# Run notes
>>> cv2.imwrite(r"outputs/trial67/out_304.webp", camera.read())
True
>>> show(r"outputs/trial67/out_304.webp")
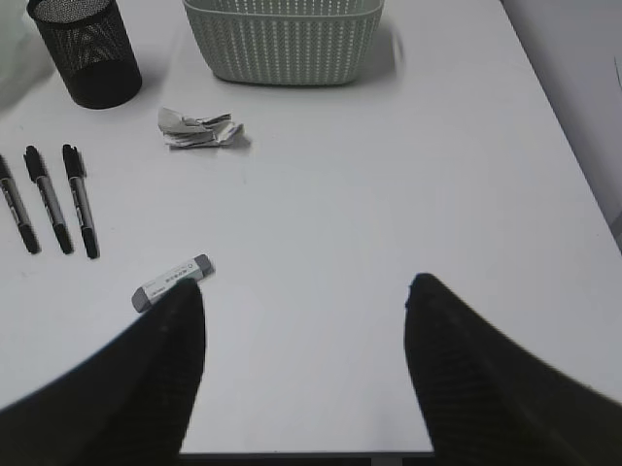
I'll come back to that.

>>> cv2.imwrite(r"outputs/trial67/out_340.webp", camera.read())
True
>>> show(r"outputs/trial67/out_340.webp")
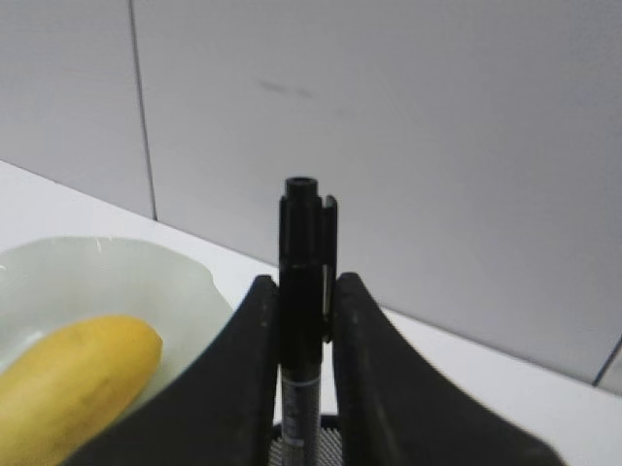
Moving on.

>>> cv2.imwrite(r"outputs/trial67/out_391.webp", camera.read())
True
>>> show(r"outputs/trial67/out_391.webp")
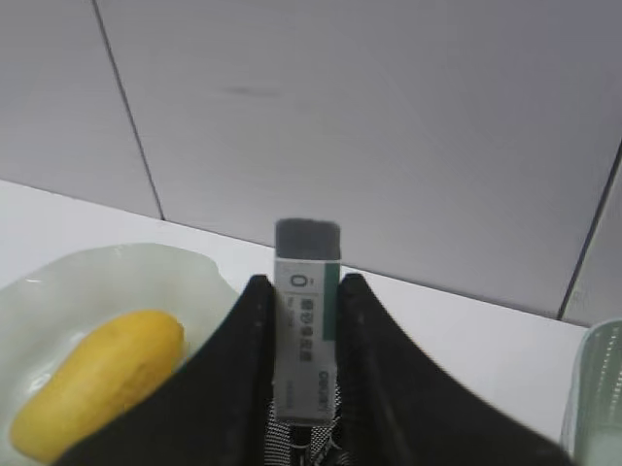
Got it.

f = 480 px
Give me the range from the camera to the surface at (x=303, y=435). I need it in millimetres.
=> About 222 millimetres
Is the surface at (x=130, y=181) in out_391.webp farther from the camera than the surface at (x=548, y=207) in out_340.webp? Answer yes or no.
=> Yes
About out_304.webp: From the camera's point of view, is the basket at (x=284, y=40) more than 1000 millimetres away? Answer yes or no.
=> No
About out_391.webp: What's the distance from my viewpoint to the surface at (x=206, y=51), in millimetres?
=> About 381 millimetres
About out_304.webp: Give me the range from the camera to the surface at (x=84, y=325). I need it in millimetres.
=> About 356 millimetres
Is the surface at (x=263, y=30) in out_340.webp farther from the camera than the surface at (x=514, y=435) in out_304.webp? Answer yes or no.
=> Yes
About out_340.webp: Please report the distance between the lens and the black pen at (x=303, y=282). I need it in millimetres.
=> About 110 millimetres
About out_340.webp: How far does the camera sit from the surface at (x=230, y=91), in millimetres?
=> About 362 millimetres
